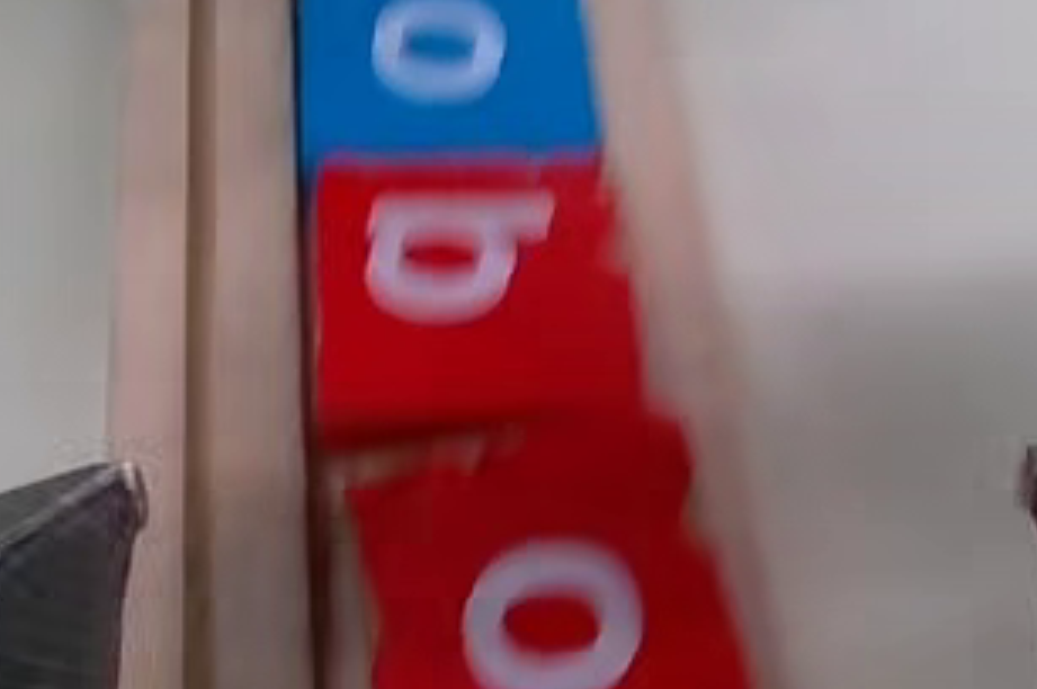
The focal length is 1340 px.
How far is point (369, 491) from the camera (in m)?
0.12
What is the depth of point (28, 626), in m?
0.08
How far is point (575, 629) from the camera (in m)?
0.11
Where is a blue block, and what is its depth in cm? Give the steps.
Position in the image: (437, 48)
Edge pixels: (297, 65), (586, 34)
Apparent span = √((586 - 297)² + (65 - 34)²) = 291 px
Actual span ≈ 3.2 cm
Distance = focal length · actual span / apparent span = 1340 · 3.2 / 291 = 14.7 cm
